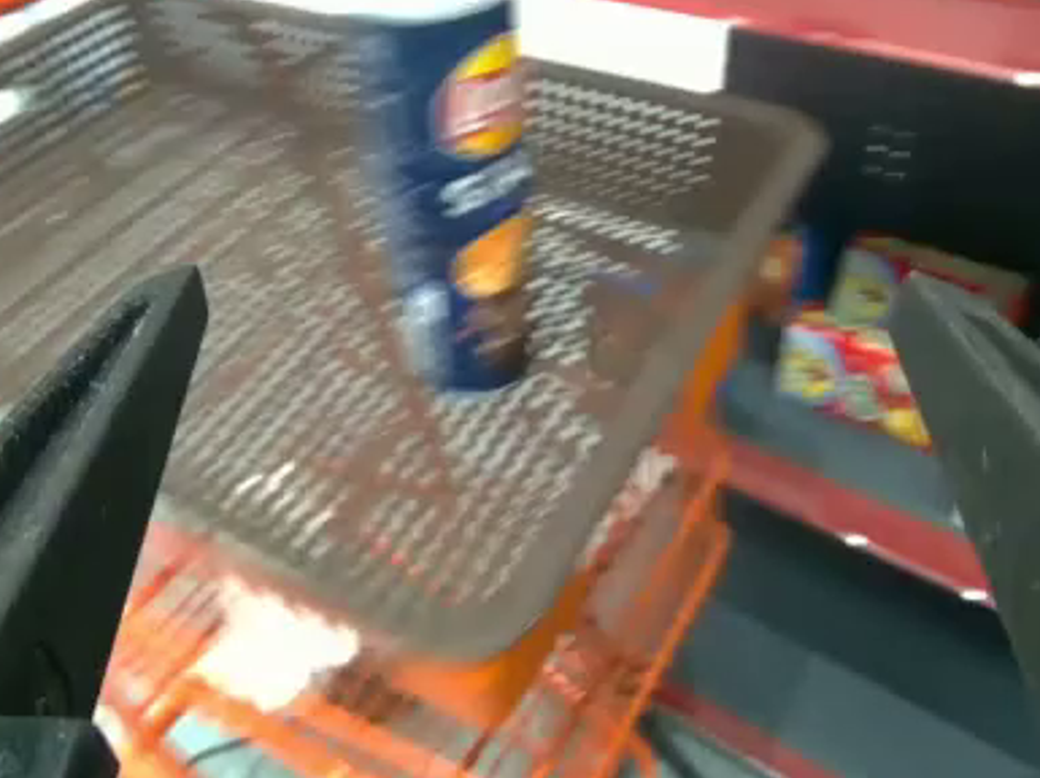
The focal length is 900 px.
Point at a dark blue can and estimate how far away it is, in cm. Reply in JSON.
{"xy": [444, 82], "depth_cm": 31.5}
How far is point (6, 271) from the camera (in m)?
0.536
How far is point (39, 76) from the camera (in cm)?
60.4
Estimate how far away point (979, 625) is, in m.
1.047
